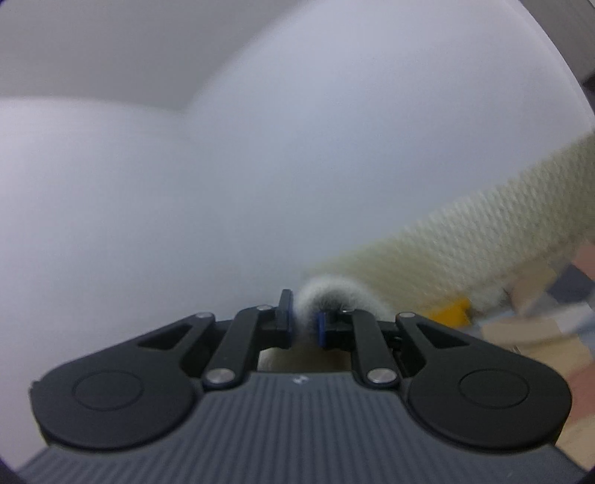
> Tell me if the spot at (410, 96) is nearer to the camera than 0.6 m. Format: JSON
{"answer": false}
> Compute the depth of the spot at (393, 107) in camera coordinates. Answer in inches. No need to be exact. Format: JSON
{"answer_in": 48}
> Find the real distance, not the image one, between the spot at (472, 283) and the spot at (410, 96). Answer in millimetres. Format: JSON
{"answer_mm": 929}
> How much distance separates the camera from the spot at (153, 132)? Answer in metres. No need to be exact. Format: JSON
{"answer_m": 1.67}
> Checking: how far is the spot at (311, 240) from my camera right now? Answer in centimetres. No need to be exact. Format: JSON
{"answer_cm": 155}
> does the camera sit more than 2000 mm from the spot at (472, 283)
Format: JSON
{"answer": false}
